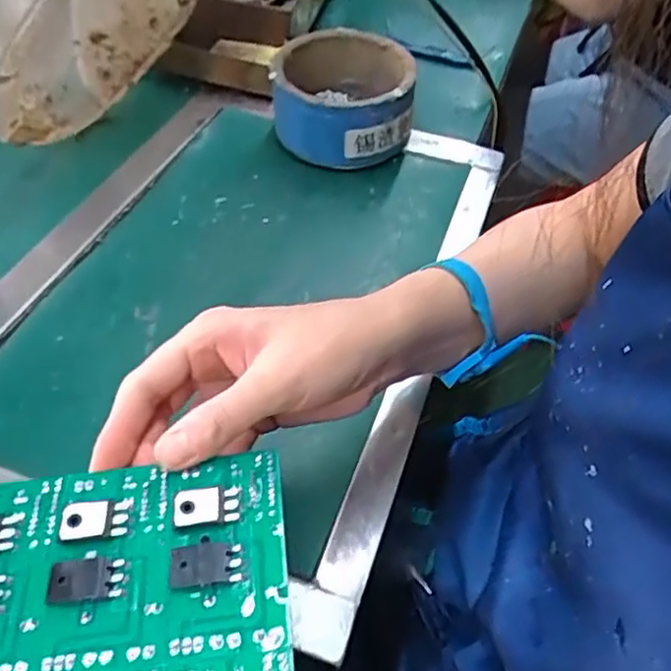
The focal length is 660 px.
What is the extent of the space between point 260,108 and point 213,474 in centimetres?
44.5

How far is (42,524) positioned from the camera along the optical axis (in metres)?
0.262

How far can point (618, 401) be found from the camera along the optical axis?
0.273 m

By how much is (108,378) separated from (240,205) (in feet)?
0.622

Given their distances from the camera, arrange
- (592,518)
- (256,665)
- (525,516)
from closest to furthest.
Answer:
(256,665), (592,518), (525,516)

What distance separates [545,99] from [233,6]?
65.0 centimetres

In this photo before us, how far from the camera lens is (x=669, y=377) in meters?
0.247

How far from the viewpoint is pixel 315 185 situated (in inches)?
21.85

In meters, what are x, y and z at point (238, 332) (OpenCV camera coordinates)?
(-0.043, -0.002, 0.289)

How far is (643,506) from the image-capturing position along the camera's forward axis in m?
0.253

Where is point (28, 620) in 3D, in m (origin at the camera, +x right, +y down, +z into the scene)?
(-0.111, 0.102, 0.237)

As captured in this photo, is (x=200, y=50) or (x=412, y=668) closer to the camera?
(x=412, y=668)

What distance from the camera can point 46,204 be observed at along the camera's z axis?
0.616 meters

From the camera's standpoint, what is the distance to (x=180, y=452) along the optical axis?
0.273 meters

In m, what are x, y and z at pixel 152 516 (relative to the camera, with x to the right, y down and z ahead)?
(-0.073, 0.072, 0.263)

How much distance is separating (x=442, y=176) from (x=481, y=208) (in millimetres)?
46

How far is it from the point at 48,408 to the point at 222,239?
0.612 feet

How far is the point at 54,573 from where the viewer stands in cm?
24.4

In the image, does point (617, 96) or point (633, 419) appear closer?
point (633, 419)

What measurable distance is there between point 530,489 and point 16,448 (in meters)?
0.294

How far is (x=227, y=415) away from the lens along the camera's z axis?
27.1 centimetres

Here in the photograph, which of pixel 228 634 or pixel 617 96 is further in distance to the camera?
pixel 617 96

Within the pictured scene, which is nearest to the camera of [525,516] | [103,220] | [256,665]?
[256,665]
